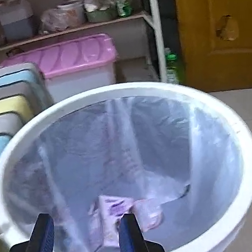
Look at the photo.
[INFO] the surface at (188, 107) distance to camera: 0.296m.
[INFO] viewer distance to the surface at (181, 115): 0.309m.
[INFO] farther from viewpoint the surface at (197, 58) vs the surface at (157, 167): The surface at (197, 58).
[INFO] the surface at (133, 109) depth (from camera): 0.335m.
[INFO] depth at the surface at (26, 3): 1.110m.
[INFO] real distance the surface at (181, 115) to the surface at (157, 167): 0.095m.
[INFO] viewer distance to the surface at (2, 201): 0.194m.
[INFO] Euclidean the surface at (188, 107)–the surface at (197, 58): 0.959m.
